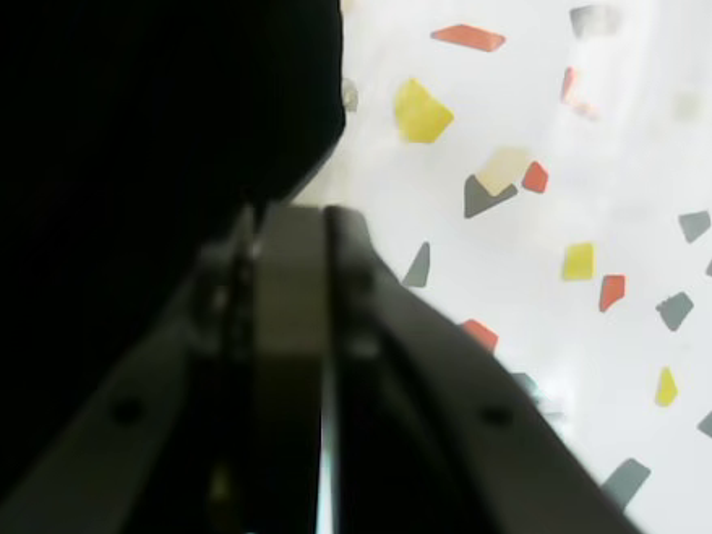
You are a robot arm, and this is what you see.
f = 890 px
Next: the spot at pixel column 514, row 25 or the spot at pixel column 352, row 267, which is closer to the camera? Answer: The spot at pixel column 352, row 267
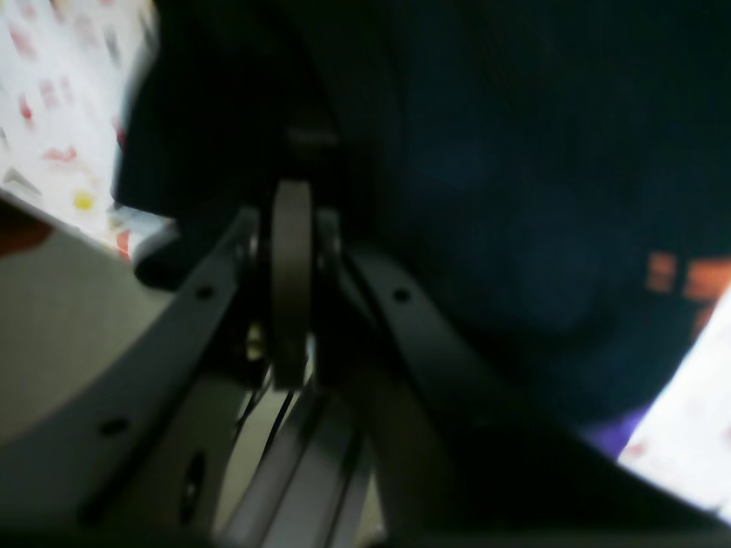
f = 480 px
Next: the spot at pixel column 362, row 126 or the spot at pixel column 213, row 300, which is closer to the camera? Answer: The spot at pixel column 213, row 300
